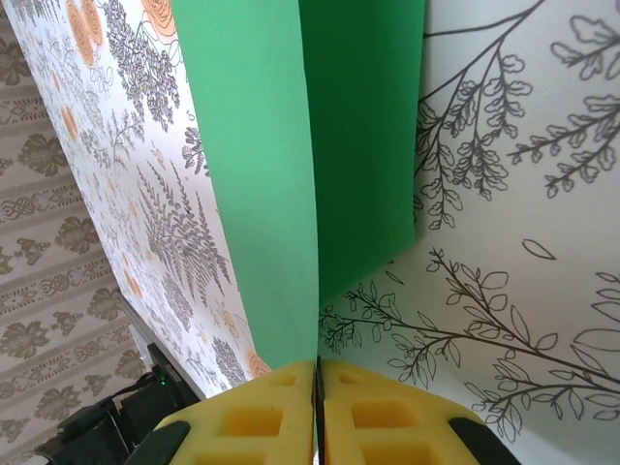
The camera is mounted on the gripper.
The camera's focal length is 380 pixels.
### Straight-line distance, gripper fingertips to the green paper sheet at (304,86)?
6.7 centimeters

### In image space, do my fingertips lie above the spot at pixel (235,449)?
yes

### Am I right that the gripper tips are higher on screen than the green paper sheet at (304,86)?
no

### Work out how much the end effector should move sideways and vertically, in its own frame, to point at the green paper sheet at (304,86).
0.3 centimeters left and 6.6 centimeters up

